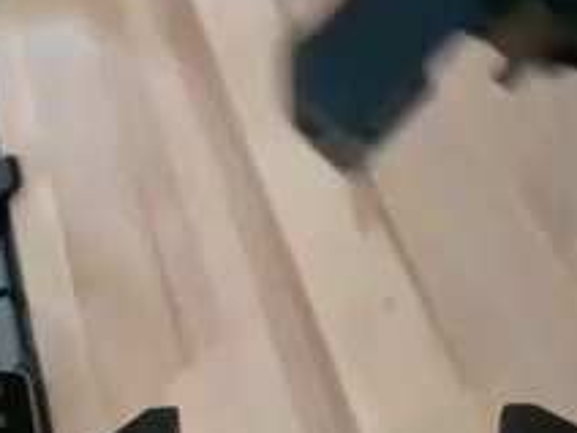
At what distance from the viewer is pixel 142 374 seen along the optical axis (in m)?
0.398

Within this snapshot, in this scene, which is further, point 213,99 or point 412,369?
point 213,99

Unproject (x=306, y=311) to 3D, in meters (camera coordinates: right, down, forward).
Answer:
(0.006, 0.037, 0.336)

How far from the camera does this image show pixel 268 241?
35.9 cm

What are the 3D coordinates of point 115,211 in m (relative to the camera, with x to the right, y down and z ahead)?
(-0.087, -0.002, 0.442)

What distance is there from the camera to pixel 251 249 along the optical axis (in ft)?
1.196

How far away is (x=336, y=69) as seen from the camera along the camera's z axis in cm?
14.0

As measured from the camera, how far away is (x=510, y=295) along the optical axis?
0.277 m

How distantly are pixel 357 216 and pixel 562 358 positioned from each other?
0.096 meters

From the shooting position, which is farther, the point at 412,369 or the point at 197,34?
the point at 197,34

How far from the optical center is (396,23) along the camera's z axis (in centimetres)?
14.1

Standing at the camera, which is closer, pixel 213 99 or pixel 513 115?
pixel 513 115

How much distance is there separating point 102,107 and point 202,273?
134 mm

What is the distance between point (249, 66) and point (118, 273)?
120mm

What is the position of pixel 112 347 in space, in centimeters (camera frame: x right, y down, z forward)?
(-8.5, 6.4, 42.0)

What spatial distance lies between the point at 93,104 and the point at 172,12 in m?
0.072

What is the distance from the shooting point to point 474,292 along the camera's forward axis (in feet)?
0.939

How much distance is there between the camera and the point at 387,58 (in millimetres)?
140

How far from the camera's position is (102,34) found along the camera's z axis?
0.484 metres

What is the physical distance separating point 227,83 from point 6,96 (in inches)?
8.42

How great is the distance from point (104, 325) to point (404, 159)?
18.5 cm
